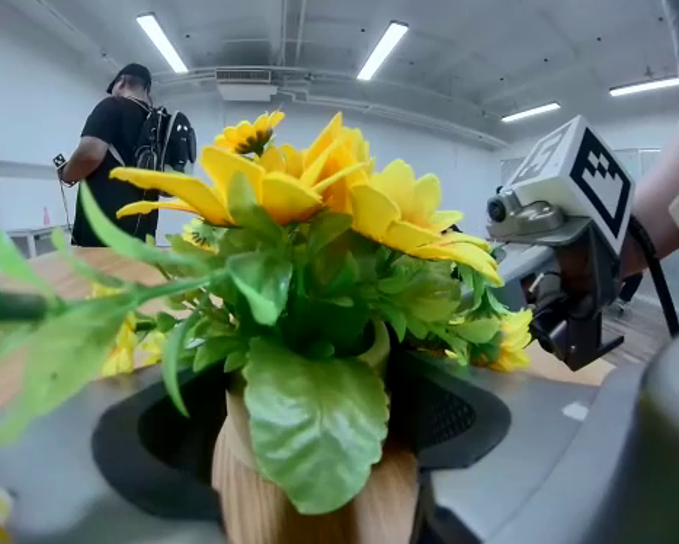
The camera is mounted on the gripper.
[request] What distance separates the spot at pixel [230, 118] from the camera? A rough figure will do.
[reply] ~3.1 meters.
[request] What distance separates the spot at pixel [467, 79] from the camera? A rough figure will do.
[reply] ~3.2 meters.
[request] What distance separates the spot at pixel [342, 98] from the camera? A rough figure will do.
[reply] ~3.1 meters.
[request] What distance separates the spot at pixel [458, 157] from the camera? A rough figure will do.
[reply] ~4.5 meters.
[request] What distance separates the spot at pixel [247, 85] from the camera? A rough figure will do.
[reply] ~2.5 meters.
